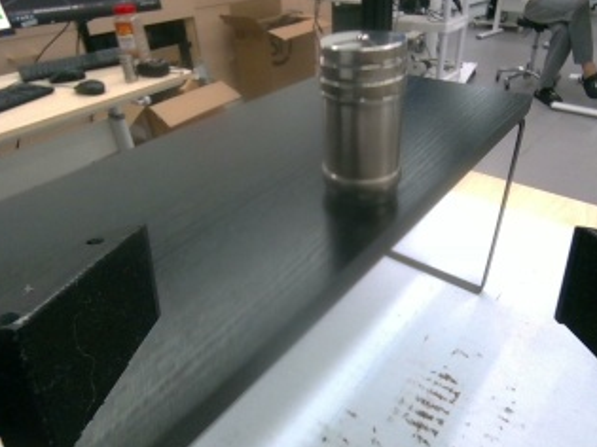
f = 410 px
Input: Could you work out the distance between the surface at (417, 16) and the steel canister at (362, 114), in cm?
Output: 283.9 centimeters.
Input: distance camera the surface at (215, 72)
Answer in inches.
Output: 110.2 inches.
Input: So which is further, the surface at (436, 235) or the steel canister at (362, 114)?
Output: The surface at (436, 235).
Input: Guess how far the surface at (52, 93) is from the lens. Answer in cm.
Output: 127.8 centimeters.
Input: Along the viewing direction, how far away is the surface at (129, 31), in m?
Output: 1.335 meters.
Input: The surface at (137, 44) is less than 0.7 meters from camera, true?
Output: No.
